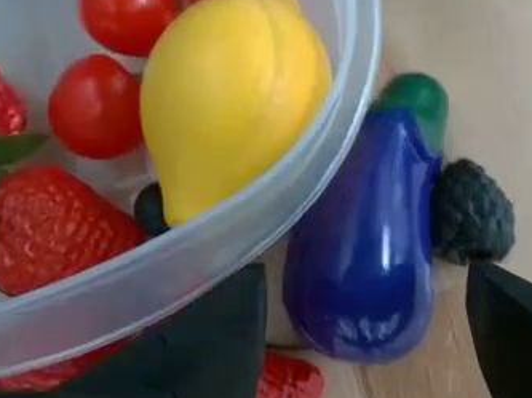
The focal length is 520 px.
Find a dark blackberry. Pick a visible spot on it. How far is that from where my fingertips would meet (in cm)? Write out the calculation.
Where the fingertips would meet: pixel (374, 285), depth ≈ 10.9 cm
Dark blackberry: pixel (472, 210), depth ≈ 12.0 cm
Forward = object depth - fingertip depth = 12.0 - 10.9 = 1.1 cm
Right of the fingertips ≈ 2.4 cm
Down from the fingertips ≈ -1.5 cm
Distance = √(forward² + right² + down²) = √(1.1² + 2.4² + (-1.5)²) = 3.0 cm
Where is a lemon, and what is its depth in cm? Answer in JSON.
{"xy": [230, 88], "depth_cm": 10.5}
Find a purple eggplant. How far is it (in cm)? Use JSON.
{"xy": [361, 251], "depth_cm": 11.4}
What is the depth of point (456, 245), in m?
0.123
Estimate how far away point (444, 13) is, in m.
0.158
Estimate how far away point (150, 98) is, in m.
0.111
